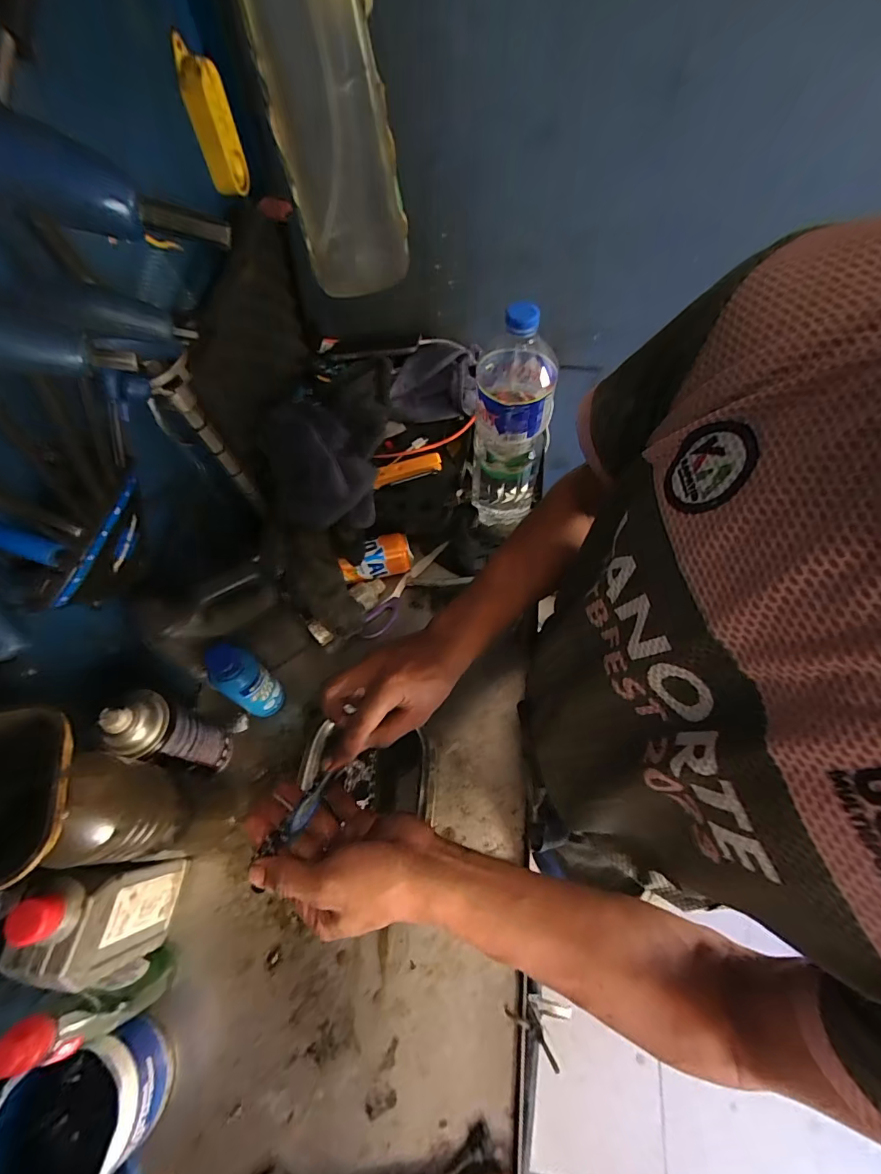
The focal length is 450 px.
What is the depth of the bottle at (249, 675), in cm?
51.3
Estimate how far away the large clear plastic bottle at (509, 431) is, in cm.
56.2
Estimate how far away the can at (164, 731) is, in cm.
46.8
